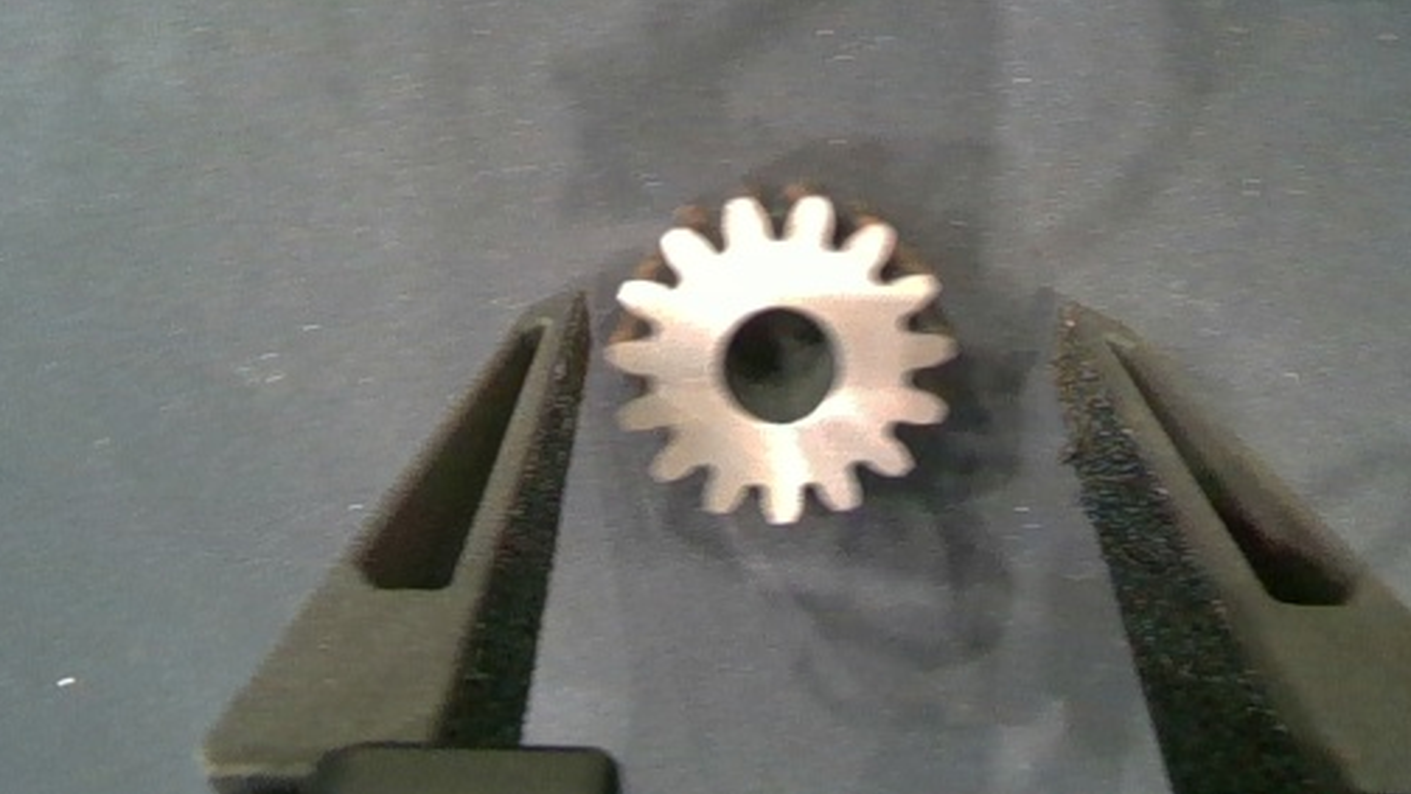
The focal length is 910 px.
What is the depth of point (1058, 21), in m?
0.12
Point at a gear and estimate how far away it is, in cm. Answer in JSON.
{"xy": [778, 298], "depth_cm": 10.8}
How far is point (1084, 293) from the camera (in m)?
0.13
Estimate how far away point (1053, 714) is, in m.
0.15
